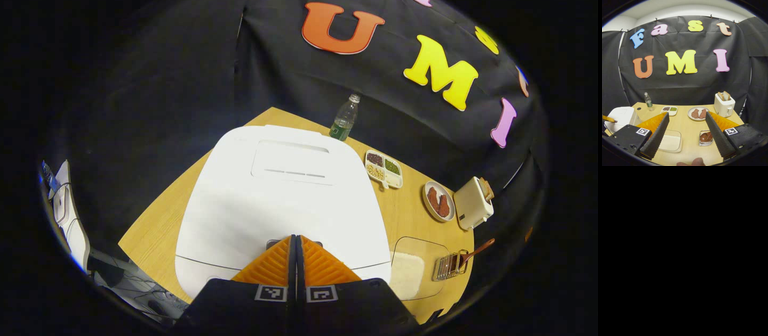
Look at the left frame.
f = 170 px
distance to pixel 178,141 minus distance to pixel 246,201 (m): 0.454
pixel 287,91/pixel 350,210 farther from lens: pixel 287,91
the rice cooker @ 281,198 depth estimate (m): 0.177
sensor-to-pixel 223,208 distance (m): 0.154
